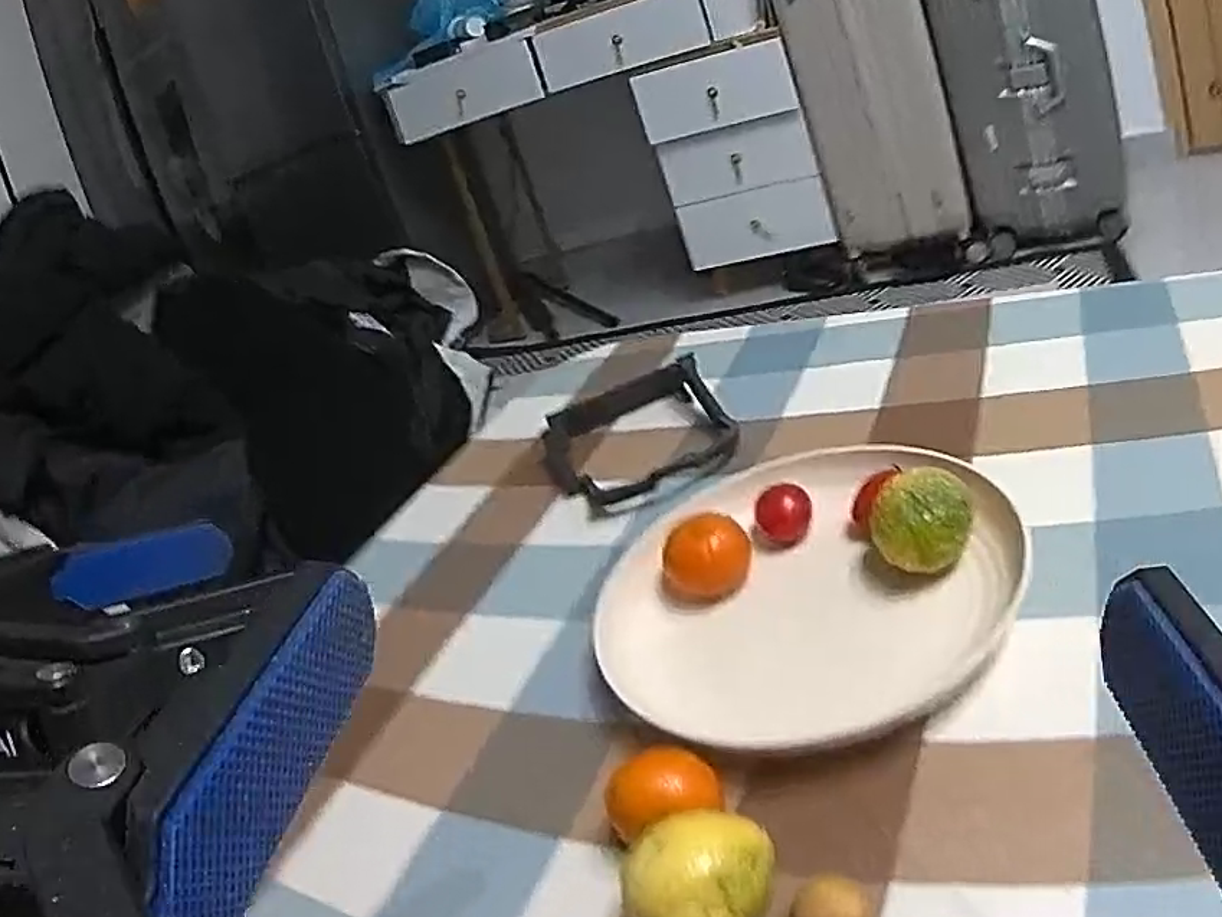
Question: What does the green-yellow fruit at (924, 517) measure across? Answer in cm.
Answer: Around 4.7 centimetres across.

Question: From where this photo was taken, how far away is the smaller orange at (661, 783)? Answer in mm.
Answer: Approximately 292 millimetres.

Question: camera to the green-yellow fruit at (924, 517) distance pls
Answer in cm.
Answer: Approximately 39.2 centimetres.

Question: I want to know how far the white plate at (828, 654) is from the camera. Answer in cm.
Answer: Roughly 38.3 centimetres.

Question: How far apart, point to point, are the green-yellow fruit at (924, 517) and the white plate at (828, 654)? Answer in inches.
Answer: They're about 3.0 inches apart.

